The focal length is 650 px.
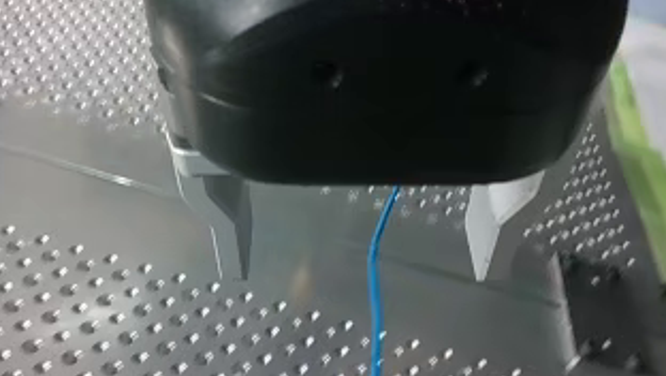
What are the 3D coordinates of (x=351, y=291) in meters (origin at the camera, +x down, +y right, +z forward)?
(0.063, 0.011, 0.392)

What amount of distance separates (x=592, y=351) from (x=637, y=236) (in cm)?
16.3

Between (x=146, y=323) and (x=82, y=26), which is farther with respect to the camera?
(x=82, y=26)

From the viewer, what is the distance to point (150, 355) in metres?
0.32

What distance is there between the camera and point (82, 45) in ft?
1.79

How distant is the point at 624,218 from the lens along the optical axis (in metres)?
0.53

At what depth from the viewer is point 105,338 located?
32.3 centimetres

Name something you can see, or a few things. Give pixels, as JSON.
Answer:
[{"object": "blue cable", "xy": [376, 330]}]

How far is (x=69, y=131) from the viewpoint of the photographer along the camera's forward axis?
0.45 m

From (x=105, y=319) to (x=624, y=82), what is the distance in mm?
658

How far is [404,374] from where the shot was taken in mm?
350

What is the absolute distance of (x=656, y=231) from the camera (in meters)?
0.53

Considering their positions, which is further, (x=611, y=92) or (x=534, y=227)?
(x=611, y=92)

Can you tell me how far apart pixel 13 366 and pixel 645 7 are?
41.15 inches

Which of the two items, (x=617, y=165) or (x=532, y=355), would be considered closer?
(x=532, y=355)

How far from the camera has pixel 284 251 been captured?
0.41 meters

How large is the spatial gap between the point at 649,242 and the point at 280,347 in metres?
0.33

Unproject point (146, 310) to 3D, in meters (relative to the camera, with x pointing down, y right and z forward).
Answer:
(0.066, -0.100, 0.343)
